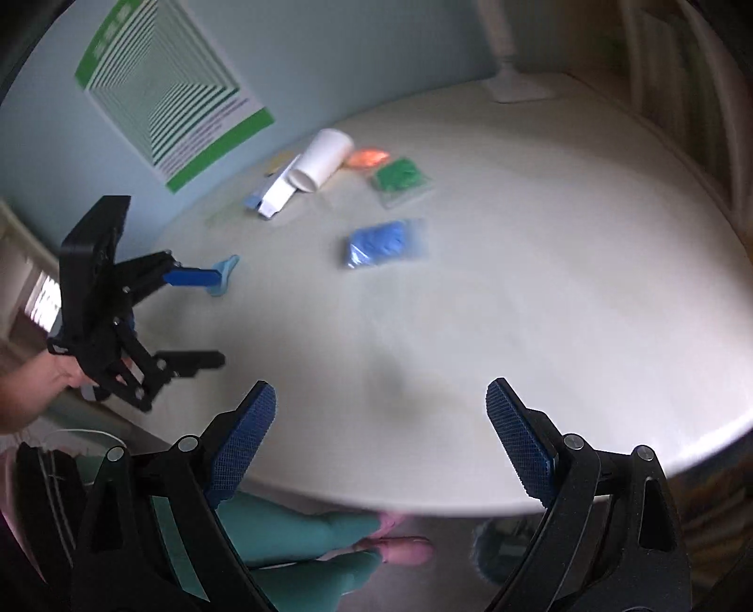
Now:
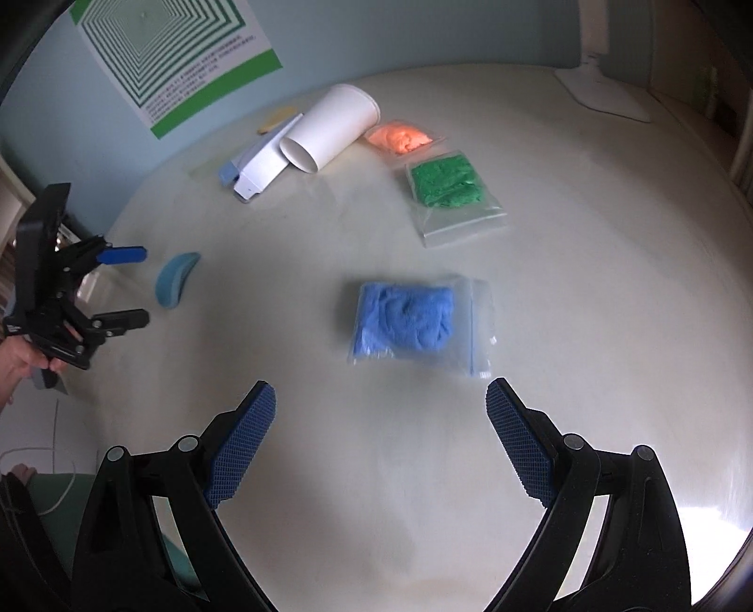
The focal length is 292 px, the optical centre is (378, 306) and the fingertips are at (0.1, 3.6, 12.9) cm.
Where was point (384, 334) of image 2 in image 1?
[365, 249]
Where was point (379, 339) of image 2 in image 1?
[363, 252]
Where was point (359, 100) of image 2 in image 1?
[339, 137]
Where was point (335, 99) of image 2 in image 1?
[322, 139]
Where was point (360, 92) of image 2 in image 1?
[338, 132]
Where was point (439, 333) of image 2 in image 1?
[396, 243]
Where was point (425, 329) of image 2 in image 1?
[387, 241]
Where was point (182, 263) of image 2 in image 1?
[228, 261]
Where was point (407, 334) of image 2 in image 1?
[378, 245]
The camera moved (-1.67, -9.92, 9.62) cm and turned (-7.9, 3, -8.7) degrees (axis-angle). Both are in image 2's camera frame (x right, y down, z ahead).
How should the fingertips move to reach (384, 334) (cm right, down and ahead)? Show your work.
Same point in image 1: (365, 249)
Lens distortion: small
Without the rotation = (365, 249) rotated by (7.9, -3, 8.7) degrees = (361, 203)
Parallax in y = 203 - 334 = -131 px
Pixels from centre = 203 - 306 = -103 px
Depth = (focal length × move down - pixels from centre × move ahead) / parallax = (292 × (-9.92) - (-103) × 9.62) / (-131) = (-2896.64 - (-990.86)) / (-131) = -1905.78 / (-131) = 14.5 cm
Right of the camera = (x - centre x) × depth / focal length = (384 - 378) × 14.5 / 292 = 0.3 cm
Down from the camera = (y - centre y) × depth / focal length = (334 - 306) × 14.5 / 292 = 1.4 cm
Offset = (right, down, depth) - fingertips = (0.3, 1.4, 14.5) - (0.1, 3.6, 12.9) = (0.2, -2.2, 1.6) cm
Between the fingers? no
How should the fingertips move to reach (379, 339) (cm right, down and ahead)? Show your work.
Same point in image 1: (363, 252)
Lens distortion: small
Without the rotation = (363, 252) rotated by (7.9, -3, 8.7) degrees = (359, 206)
Parallax in y = 206 - 339 = -133 px
Pixels from centre = 206 - 306 = -100 px
Depth = (focal length × move down - pixels from centre × move ahead) / parallax = (292 × (-9.92) - (-100) × 9.62) / (-133) = (-2896.64 - (-962)) / (-133) = -1934.64 / (-133) = 14.5 cm
Right of the camera = (x - centre x) × depth / focal length = (379 - 378) × 14.5 / 292 = 0.0 cm
Down from the camera = (y - centre y) × depth / focal length = (339 - 306) × 14.5 / 292 = 1.6 cm
Offset = (right, down, depth) - fingertips = (0.0, 1.6, 14.5) - (0.1, 3.6, 12.9) = (-0.1, -2.0, 1.6) cm
Between the fingers? no
